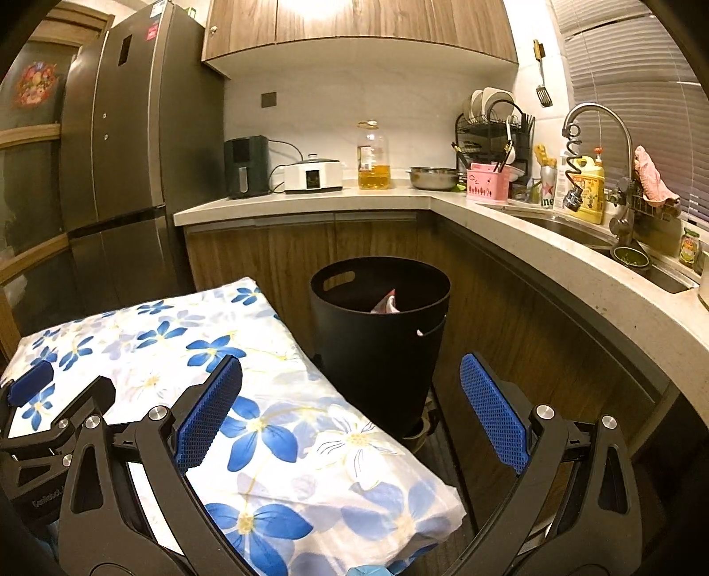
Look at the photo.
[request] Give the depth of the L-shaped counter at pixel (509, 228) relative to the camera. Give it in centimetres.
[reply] roughly 41.2cm
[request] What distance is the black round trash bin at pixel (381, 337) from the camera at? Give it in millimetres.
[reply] roughly 336mm
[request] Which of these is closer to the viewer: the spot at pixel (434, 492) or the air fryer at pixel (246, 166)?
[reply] the spot at pixel (434, 492)
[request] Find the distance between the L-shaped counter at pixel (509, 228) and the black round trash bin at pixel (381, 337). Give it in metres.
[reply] roughly 0.302m
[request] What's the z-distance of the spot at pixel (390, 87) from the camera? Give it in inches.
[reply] roughly 46.8in
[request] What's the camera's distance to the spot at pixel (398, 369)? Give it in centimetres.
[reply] roughly 36.6cm
